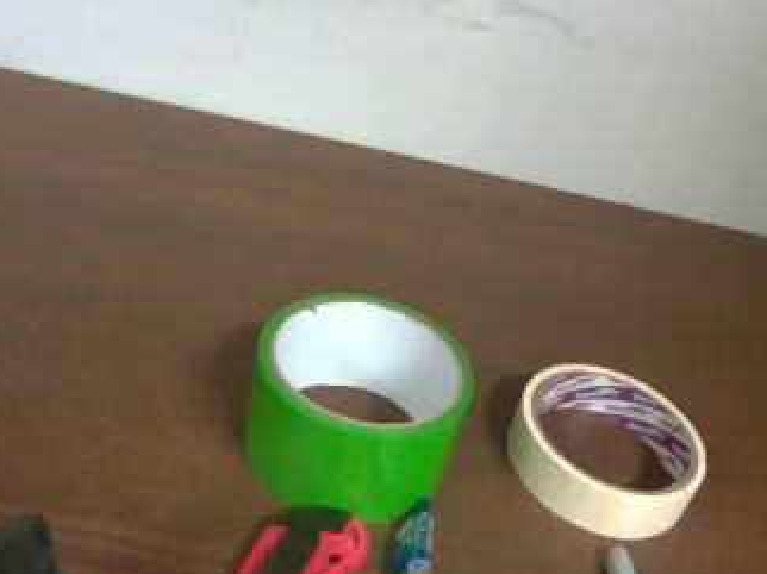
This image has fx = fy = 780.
<question>Which of the image's two halves, left or right, should you print if you want the white tape at (625, 513) in the print?</question>
<answer>right</answer>
<question>If a wiper moved rightward across the whole photo, which would it pass later, the red plastic utility knife at (308, 556) or the white tape at (625, 513)?</question>
<answer>the white tape</answer>
